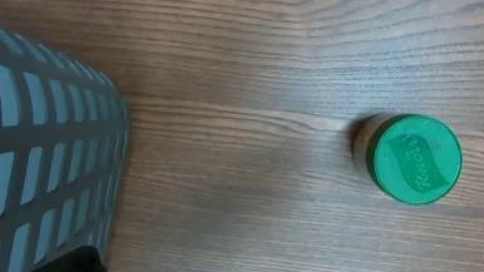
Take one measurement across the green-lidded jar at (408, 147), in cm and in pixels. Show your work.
Real span ~ 6.3 cm
Opposite edges: (408, 115), (408, 203)
Span in pixels = 203 - 115 = 88 px
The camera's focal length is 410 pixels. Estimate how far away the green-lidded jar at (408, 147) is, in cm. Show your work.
Distance from the camera = focal length * real span / span in pixels = 410 * 6.3 / 88 = 29.4 cm
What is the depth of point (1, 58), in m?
0.153
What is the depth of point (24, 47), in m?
0.184
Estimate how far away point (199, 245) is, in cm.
37.1
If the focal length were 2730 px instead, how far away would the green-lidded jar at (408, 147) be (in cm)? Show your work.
Distance from the camera = focal length * real span / span in pixels = 2730 * 6.3 / 88 = 195.4 cm
